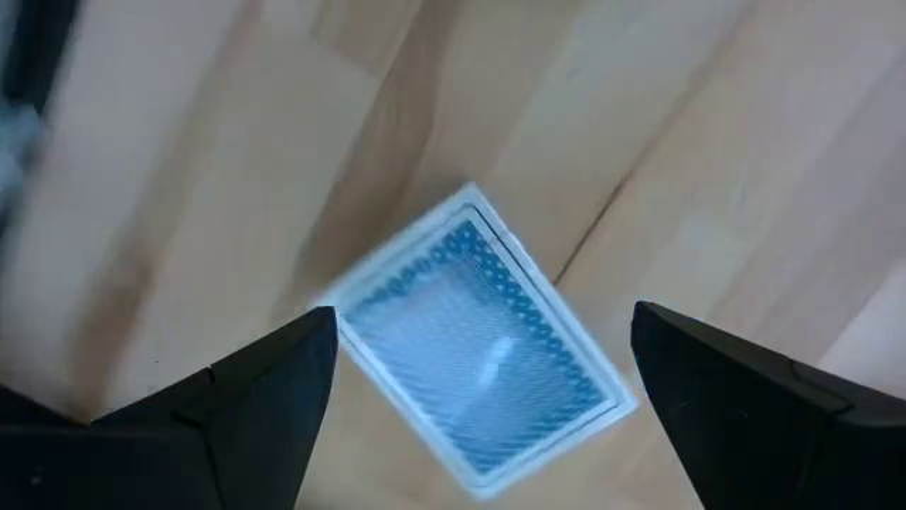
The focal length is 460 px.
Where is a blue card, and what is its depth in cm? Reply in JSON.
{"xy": [474, 340], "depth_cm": 15.0}
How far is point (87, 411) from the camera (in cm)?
18.8
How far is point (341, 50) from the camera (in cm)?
14.9
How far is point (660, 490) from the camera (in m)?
0.18
